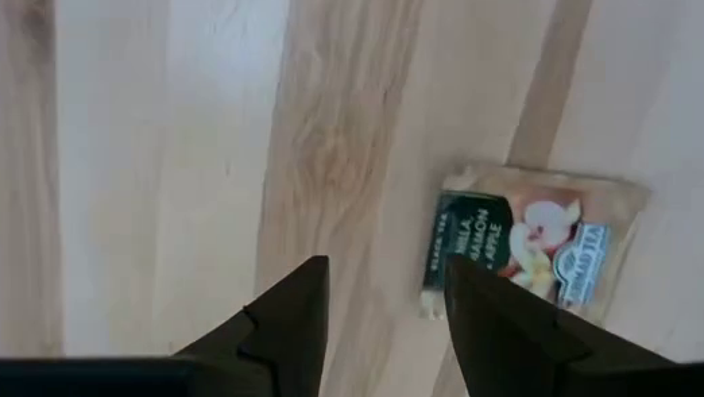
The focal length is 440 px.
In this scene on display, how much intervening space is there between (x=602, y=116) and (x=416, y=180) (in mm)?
71

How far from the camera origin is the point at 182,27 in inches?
6.28

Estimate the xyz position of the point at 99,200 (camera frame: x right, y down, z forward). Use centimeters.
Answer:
(-10.8, 0.1, 18.5)

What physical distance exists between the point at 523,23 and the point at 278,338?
0.137 meters

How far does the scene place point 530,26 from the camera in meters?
0.151

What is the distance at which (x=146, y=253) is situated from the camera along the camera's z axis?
192mm

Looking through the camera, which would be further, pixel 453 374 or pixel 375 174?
pixel 453 374

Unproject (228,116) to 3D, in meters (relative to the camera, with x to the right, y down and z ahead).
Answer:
(-0.048, -0.032, 0.169)

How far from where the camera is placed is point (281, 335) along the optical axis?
66 mm

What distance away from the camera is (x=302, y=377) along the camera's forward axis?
7.5 cm

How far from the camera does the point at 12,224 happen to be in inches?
7.56

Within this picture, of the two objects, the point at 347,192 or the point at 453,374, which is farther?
the point at 453,374

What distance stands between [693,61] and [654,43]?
0.050ft

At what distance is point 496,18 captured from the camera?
0.494 ft

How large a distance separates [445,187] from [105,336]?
17.5 cm

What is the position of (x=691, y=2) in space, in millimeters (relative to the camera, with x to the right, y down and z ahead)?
(113, -65, 144)

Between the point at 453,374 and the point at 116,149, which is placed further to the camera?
the point at 453,374

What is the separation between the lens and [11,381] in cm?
3.4

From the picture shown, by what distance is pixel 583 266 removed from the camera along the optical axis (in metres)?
0.176

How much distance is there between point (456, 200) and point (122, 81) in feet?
0.452

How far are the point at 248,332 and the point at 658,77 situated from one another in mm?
163
